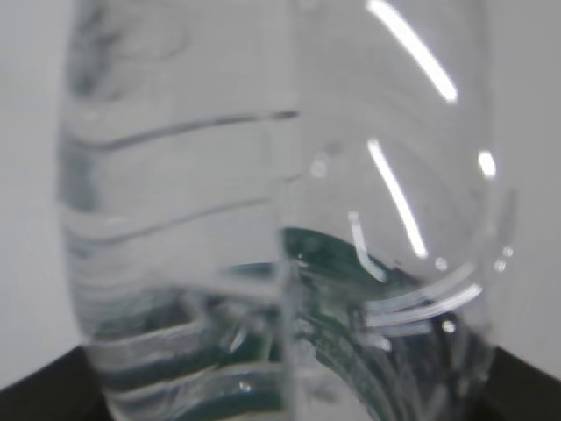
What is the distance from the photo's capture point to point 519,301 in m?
0.308

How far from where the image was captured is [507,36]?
332mm

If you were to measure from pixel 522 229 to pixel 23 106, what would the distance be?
407 mm

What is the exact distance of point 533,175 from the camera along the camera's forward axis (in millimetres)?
312

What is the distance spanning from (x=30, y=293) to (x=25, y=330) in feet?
0.095

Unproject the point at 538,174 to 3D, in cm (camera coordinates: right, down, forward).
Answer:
(18.3, -1.5, 30.9)

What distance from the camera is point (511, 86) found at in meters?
0.329

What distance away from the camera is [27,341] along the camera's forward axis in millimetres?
349

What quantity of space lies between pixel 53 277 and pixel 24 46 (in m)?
0.205

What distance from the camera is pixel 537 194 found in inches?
12.15

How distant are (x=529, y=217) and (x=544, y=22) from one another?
13.8 cm

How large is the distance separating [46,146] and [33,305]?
14.0cm

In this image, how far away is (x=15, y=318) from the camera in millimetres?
336

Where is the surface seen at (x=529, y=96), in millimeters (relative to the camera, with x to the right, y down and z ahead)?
(180, -72, 316)

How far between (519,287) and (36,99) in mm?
422

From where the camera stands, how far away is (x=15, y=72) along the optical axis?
0.356 meters

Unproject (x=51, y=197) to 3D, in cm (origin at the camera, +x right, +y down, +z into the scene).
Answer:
(-21.2, 0.2, 39.8)

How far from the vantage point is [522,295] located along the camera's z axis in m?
0.307
